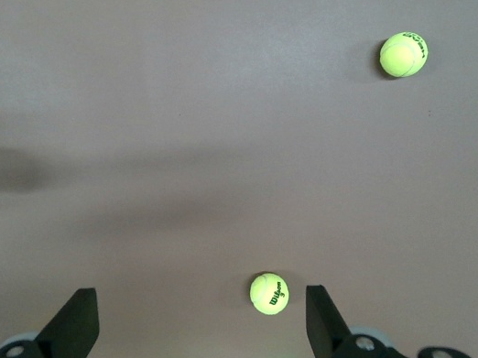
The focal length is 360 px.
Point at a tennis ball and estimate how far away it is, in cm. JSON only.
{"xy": [269, 293], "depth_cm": 60.7}
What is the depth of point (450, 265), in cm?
64.5
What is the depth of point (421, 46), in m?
0.52
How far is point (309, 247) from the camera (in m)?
0.65
